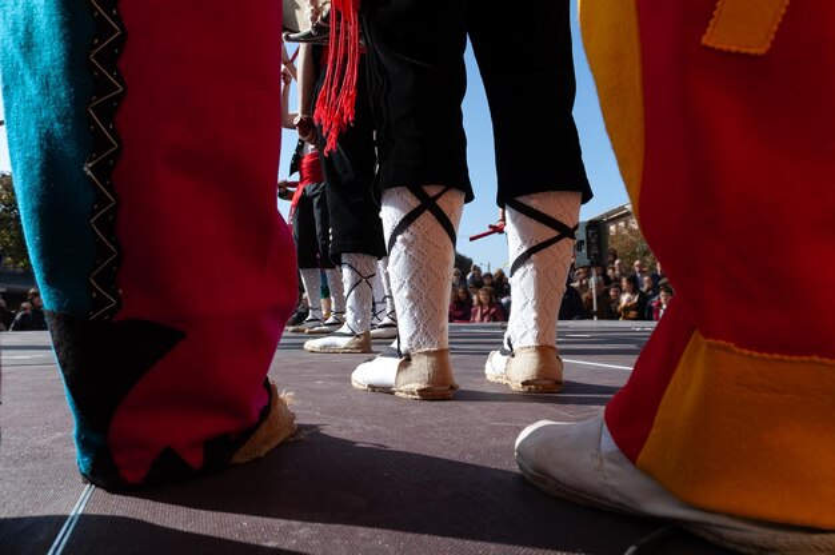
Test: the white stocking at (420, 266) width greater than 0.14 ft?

yep

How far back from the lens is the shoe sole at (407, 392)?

Looks like 4.5 ft.

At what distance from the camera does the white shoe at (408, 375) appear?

Somewhere near 4.5 ft.

